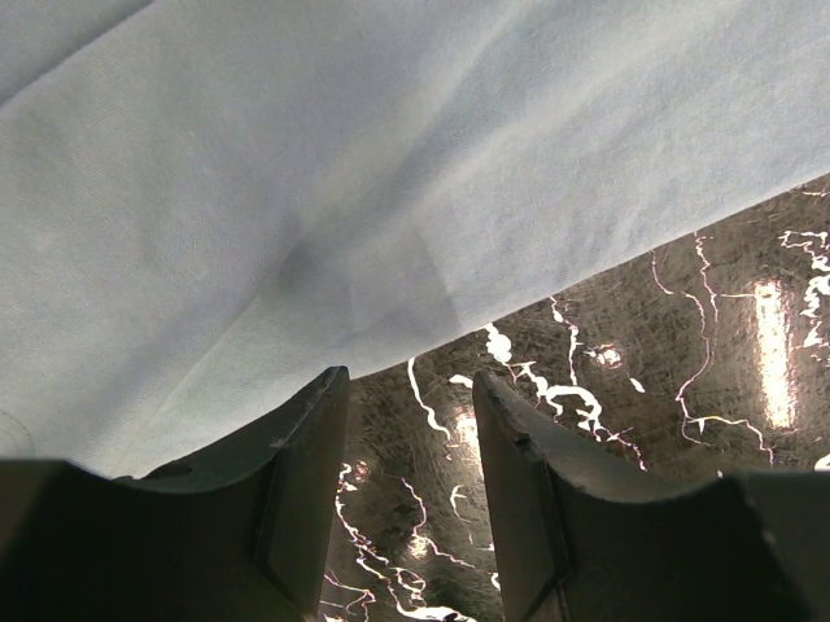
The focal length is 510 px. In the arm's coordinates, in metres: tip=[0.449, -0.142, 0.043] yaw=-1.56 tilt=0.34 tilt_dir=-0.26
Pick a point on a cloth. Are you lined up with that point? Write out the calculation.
Cloth: at (257, 193)
Going straight down, the gripper lands at: (403, 330)
Error right in the image ≈ -0.041 m
Error up in the image ≈ 0.048 m
Image right, in the arm's axes = (cos(yaw), sin(yaw)) = (cos(-1.56), sin(-1.56)) = (0.011, -1.000)
Image up, in the arm's axes = (-sin(yaw), cos(yaw)) = (1.000, 0.011)
Move = error right × image right + error up × image up = -0.041 × (0.011, -1.000) + 0.048 × (1.000, 0.011) = (0.048, 0.042) m
Goal = tip + move = (0.449, -0.142) + (0.048, 0.042) = (0.497, -0.100) m
Distance to move = √(0.048² + 0.042²) = 0.064 m
Lined up (within 0.02 m)? 0.064 ≥ 0.02, so no
